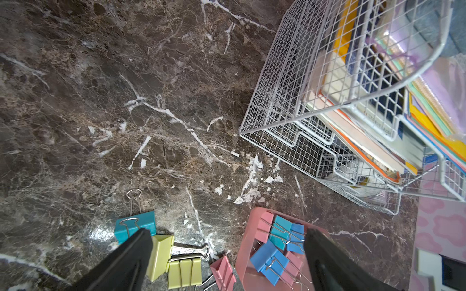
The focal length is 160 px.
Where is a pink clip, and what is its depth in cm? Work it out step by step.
Position in the image: (220, 268)
Opposite edges: (214, 278), (232, 271)
Apparent span = sqrt((232 - 214)^2 + (278 - 271)^2) = 19 px
Actual span: about 3.3 cm
Distance from the camera = focal length * actual span / apparent span = 160 * 3.3 / 19 = 27.8 cm
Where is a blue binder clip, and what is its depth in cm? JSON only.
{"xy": [128, 224], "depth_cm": 22.6}
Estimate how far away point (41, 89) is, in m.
0.217
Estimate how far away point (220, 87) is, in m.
0.311
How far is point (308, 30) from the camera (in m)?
0.233
